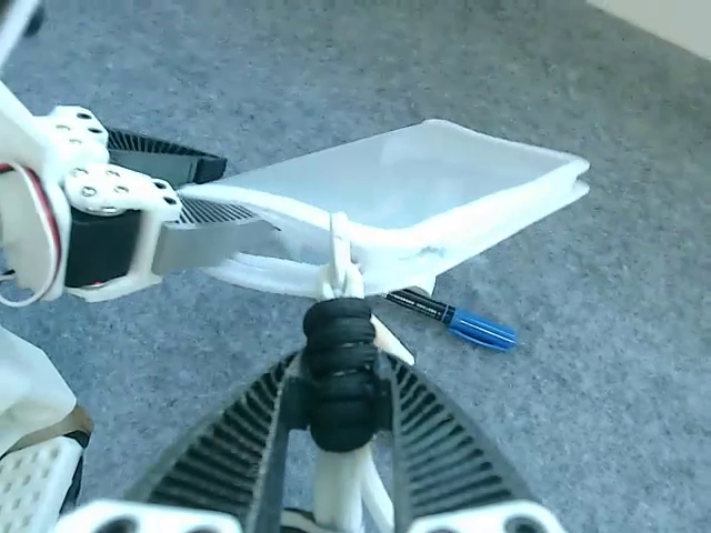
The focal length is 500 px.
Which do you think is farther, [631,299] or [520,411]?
[631,299]

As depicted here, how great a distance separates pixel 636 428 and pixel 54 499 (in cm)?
30.6

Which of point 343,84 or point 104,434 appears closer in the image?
point 104,434

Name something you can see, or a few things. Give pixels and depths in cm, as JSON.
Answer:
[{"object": "blue pen", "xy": [461, 322], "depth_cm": 29.6}]

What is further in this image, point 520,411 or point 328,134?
point 328,134

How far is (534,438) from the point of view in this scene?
27.7 centimetres

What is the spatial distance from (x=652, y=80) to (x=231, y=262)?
1.247ft

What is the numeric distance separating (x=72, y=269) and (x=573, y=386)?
259 millimetres

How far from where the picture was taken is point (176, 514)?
7.3 centimetres

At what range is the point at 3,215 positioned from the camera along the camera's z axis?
16.3 cm

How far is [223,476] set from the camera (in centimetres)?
8.4

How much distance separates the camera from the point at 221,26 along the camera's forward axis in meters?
0.417

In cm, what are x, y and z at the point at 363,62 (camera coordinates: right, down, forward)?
(-0.4, -16.4, 40.4)

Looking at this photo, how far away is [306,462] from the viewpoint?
0.267 m

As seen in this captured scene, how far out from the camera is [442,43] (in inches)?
16.41

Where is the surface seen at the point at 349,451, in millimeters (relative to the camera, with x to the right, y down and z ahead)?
(-5, 44, 118)

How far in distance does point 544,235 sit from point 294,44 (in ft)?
0.823

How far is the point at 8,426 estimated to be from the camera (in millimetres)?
248
